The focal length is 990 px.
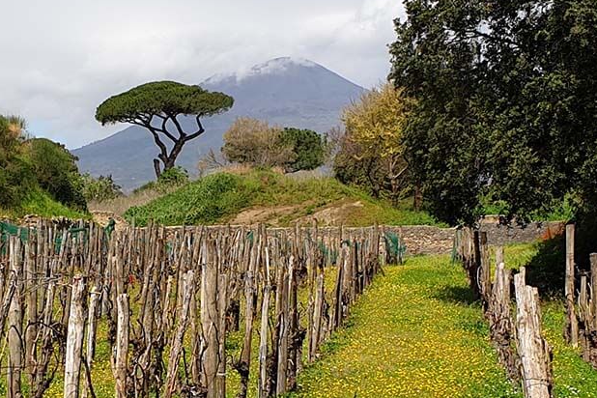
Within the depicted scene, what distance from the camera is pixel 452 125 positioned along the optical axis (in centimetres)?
2939

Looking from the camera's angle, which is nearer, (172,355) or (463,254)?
(172,355)

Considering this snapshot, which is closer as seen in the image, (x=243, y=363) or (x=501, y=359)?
(x=243, y=363)

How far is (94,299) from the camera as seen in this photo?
34.7ft

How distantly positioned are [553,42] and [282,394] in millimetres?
15512

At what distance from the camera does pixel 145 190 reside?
244 ft

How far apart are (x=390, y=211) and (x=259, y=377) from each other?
46.9 m

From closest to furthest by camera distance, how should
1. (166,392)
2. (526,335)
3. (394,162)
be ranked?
(166,392), (526,335), (394,162)

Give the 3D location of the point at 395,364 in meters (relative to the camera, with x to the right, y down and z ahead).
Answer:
(1.85, 3.16, 18.78)

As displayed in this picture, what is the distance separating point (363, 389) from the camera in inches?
644

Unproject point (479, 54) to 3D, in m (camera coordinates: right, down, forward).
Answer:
(5.20, -4.14, 29.32)

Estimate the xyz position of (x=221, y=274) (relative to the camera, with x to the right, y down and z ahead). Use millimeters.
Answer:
(-1176, 1161, 15027)

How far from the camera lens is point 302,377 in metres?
18.2

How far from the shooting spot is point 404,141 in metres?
31.6

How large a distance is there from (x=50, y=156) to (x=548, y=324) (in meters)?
36.1

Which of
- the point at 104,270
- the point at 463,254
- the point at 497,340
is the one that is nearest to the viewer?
the point at 497,340

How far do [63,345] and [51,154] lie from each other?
1633 inches

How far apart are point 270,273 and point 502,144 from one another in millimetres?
11382

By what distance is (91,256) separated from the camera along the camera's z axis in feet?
90.9

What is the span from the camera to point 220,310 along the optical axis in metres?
12.8

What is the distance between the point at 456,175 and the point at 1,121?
30.5 metres

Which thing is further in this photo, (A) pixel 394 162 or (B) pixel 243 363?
(A) pixel 394 162

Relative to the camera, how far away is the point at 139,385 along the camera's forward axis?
32.6 feet
